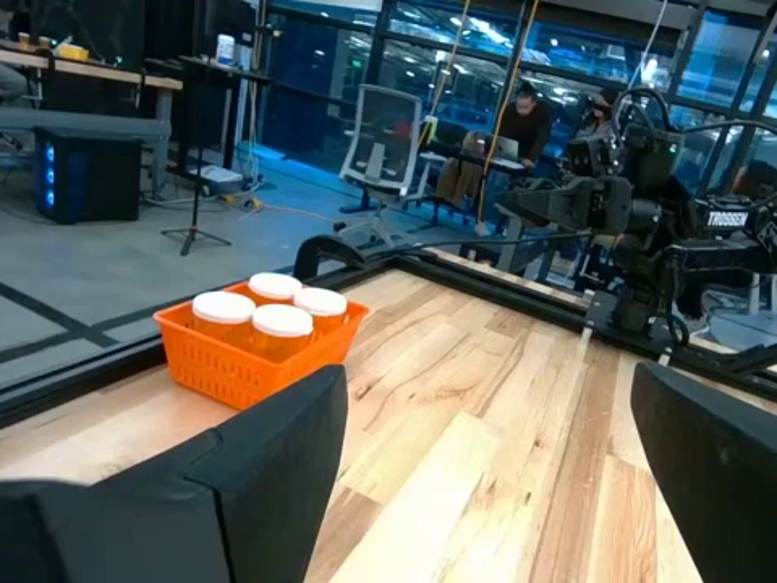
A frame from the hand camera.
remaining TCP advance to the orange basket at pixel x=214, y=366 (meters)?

0.248 meters

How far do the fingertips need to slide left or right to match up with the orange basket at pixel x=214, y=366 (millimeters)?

183 millimeters to the left

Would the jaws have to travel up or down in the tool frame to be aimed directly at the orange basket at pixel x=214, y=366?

Down

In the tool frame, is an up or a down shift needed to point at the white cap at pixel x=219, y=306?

Down

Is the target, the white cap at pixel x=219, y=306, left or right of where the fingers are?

Left

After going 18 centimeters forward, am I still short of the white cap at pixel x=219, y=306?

Yes

